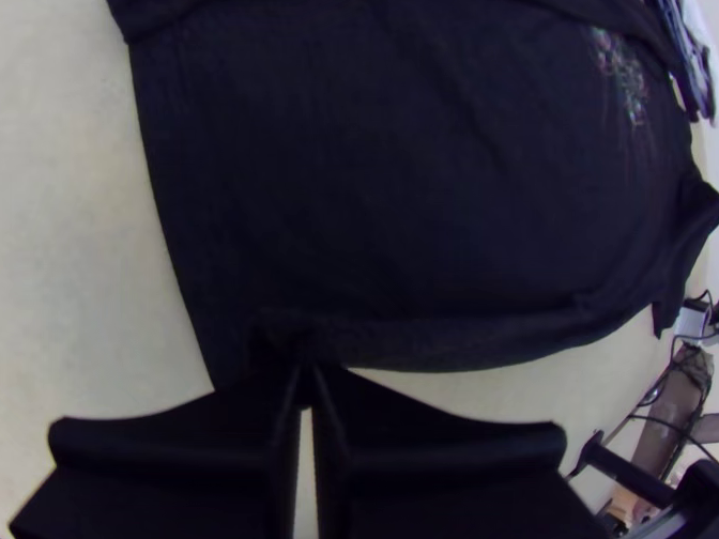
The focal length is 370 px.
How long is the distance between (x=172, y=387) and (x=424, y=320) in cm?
13.5

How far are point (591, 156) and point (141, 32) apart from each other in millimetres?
319

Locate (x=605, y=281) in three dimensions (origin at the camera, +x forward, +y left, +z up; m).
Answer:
(0.282, -0.226, -0.010)

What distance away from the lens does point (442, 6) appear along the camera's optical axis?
17.4cm

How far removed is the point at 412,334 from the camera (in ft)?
0.656

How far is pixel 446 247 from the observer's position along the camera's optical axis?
199 millimetres

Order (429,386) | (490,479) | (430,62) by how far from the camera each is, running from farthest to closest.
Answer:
(429,386) > (430,62) > (490,479)

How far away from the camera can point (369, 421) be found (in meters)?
0.054

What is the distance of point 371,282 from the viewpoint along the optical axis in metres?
0.183

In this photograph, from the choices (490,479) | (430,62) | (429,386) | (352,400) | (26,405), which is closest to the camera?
(490,479)

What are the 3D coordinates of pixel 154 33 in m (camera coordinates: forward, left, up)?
(0.118, 0.085, 0.105)

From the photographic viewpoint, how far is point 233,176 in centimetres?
14.7

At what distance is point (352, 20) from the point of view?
15.4 cm

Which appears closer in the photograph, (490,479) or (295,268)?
(490,479)

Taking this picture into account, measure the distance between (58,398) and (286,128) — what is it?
0.554 feet

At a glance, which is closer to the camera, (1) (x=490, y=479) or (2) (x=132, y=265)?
(1) (x=490, y=479)

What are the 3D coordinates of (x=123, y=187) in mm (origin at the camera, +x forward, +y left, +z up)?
(127, 96, 35)

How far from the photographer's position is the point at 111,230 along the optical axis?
128 millimetres

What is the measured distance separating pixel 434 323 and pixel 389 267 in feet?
0.151

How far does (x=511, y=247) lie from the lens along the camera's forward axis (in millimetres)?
221

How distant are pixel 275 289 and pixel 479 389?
0.156 metres

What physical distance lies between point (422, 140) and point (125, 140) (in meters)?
0.142

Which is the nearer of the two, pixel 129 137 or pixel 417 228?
pixel 129 137
